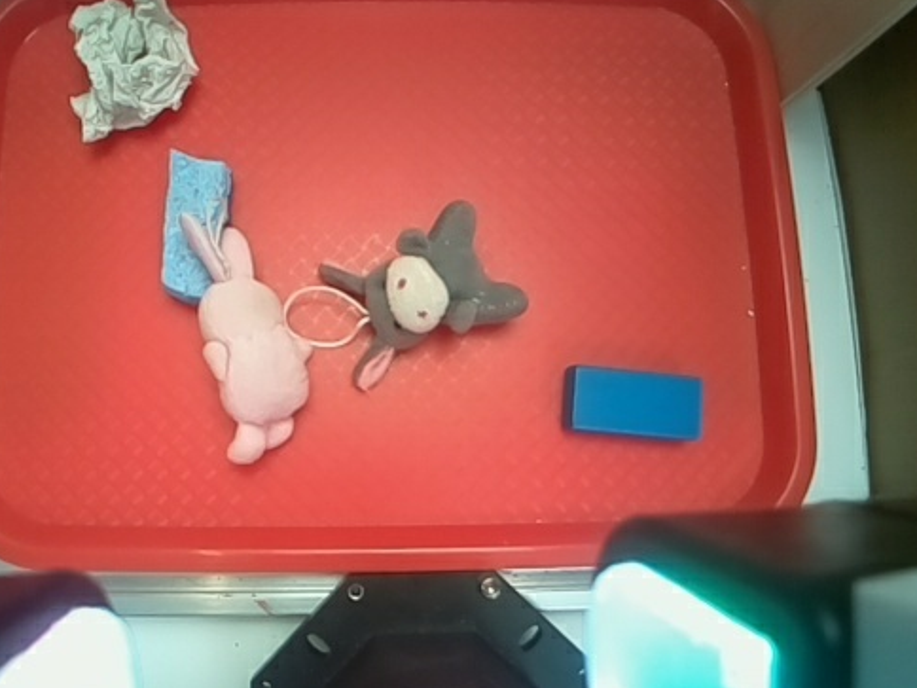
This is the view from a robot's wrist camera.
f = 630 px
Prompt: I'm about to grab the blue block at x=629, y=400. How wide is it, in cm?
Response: Approximately 3.1 cm.

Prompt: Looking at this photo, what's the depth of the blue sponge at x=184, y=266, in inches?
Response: Approximately 11.5 in.

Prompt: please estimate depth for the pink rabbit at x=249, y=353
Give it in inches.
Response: Approximately 10.7 in.

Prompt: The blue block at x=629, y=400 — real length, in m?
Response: Approximately 0.069 m.

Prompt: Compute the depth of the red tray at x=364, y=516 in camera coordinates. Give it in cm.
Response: Approximately 29.6 cm.

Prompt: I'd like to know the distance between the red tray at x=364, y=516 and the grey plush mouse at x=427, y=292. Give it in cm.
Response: Approximately 10.9 cm.

